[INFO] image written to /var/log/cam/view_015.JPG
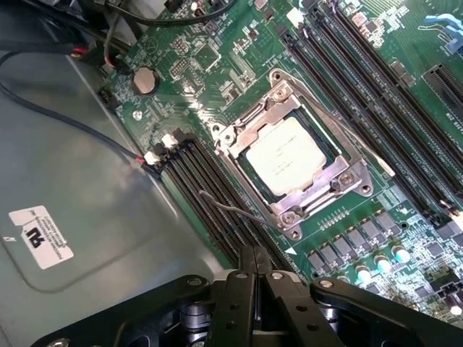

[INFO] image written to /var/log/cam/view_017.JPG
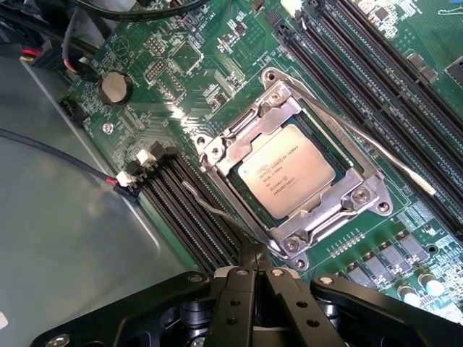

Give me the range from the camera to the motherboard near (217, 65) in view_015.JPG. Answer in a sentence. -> From where the picture was taken, the motherboard near (217, 65) in view_015.JPG is about 20.4cm away.
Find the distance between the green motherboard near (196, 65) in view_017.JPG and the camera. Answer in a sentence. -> The camera's distance to the green motherboard near (196, 65) in view_017.JPG comes out to 17.3cm.
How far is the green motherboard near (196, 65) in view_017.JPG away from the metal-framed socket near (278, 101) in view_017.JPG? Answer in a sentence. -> The distance of the green motherboard near (196, 65) in view_017.JPG from the metal-framed socket near (278, 101) in view_017.JPG is about 5.7cm.
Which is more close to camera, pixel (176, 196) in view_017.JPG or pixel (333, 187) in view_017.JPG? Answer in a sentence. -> Between pixel (176, 196) in view_017.JPG and pixel (333, 187) in view_017.JPG, the lens is nearest to pixel (333, 187) in view_017.JPG.
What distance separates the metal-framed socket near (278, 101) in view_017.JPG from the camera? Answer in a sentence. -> In camera coordinates, the metal-framed socket near (278, 101) in view_017.JPG has a depth of 15.5cm.
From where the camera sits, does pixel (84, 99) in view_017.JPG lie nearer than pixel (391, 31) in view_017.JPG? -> No.
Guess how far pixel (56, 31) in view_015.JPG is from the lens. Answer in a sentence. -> The z-distance from the camera to pixel (56, 31) in view_015.JPG is 24.4cm.
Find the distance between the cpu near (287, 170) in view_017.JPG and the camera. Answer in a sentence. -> From the look of it, the cpu near (287, 170) in view_017.JPG is 15.7cm from the camera.
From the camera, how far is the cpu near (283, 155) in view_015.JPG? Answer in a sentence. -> The scene depth at the cpu near (283, 155) in view_015.JPG is 18.9cm.
